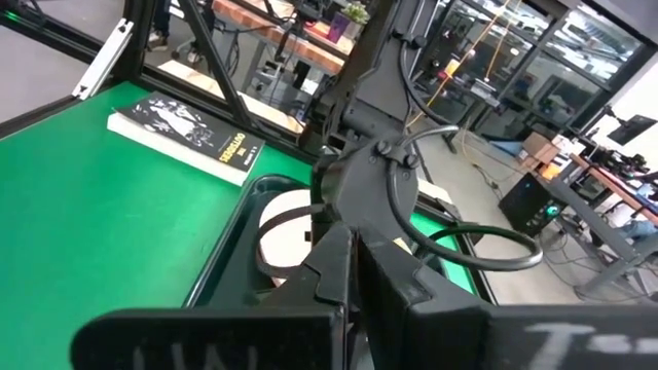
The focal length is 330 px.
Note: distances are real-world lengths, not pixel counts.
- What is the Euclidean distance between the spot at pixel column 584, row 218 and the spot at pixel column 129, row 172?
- 10.9 ft
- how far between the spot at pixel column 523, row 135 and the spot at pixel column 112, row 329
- 17.8 ft
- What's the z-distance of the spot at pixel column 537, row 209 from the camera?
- 9.5 ft
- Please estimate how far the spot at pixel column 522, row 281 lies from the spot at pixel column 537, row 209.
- 2.8 ft
